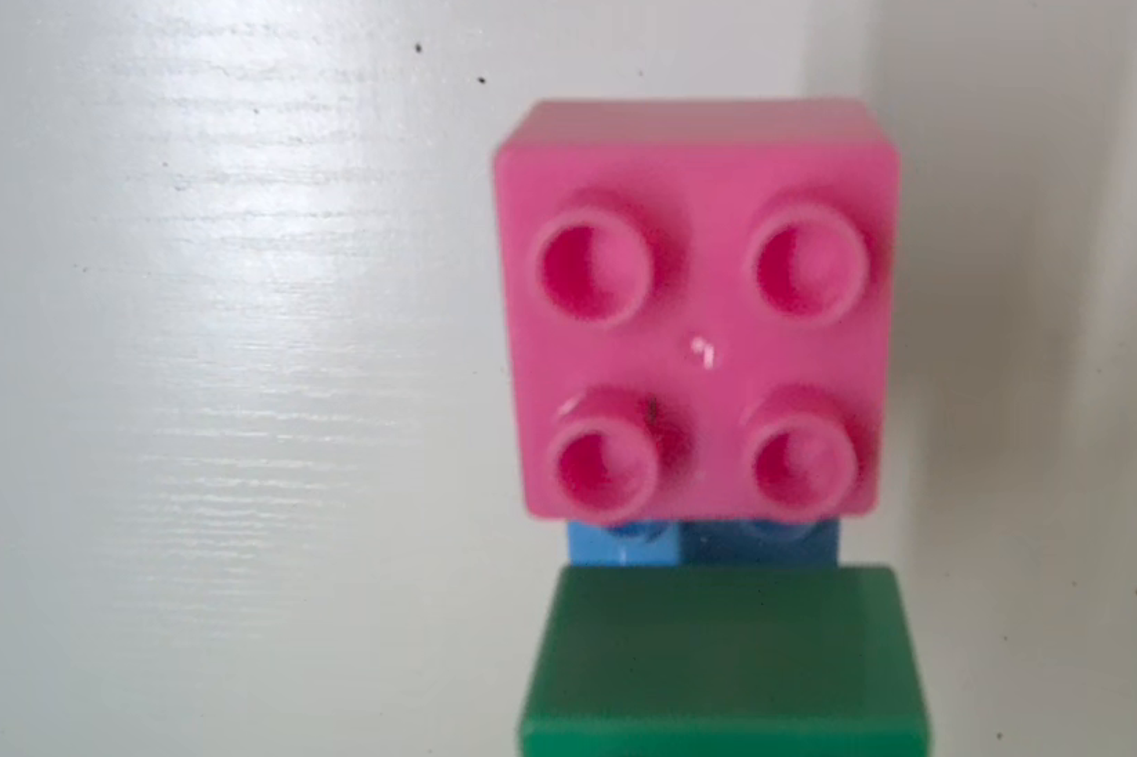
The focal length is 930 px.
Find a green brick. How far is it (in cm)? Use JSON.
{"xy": [721, 713], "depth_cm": 7.2}
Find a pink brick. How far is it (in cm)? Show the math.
Position in the image: (694, 224)
Edges: (505, 313), (889, 311)
Size in pixels = sqrt((889 - 505)^2 + (313 - 311)^2) = 384 px
Physical size ≈ 3.1 cm
Distance from the camera = focal length * physical size / size in pixels = 930 * 3.1 / 384 = 7.5 cm
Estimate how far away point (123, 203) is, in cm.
16.8
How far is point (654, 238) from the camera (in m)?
0.073
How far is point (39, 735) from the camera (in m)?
0.214
